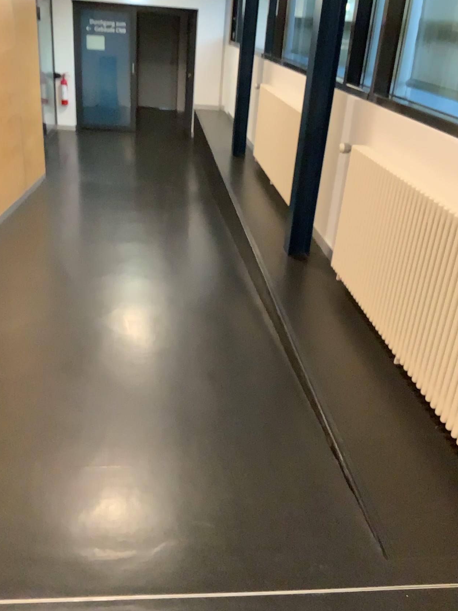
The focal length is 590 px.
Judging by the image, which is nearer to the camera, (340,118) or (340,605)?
(340,605)

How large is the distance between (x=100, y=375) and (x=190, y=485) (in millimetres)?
879

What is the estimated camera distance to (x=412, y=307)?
2.54m

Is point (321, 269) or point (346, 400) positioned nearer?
point (346, 400)

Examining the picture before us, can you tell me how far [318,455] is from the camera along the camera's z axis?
2269 millimetres

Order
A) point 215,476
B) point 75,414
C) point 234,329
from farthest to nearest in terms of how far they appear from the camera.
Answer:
point 234,329, point 75,414, point 215,476

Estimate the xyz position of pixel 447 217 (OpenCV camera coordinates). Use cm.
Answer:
(83, -34, 223)

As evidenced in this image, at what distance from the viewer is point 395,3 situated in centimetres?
350

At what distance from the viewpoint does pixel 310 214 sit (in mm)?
3982

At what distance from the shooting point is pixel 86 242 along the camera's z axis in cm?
473

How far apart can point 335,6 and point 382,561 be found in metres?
3.08

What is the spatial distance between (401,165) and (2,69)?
3.64 m

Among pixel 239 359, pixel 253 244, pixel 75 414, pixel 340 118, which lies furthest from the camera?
pixel 253 244

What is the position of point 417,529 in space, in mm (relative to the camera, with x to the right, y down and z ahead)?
(609, 721, 1909)

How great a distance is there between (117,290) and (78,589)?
234 cm

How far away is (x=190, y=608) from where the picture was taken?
1.59 metres

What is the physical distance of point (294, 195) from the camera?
3983mm

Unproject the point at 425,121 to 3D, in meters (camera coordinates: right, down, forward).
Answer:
(0.92, -0.86, 2.73)

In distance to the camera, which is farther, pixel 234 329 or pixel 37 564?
pixel 234 329

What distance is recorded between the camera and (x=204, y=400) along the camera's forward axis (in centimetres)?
261

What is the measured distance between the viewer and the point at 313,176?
12.8ft

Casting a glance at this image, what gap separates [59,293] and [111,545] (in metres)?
2.17

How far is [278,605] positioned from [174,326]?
1.89m
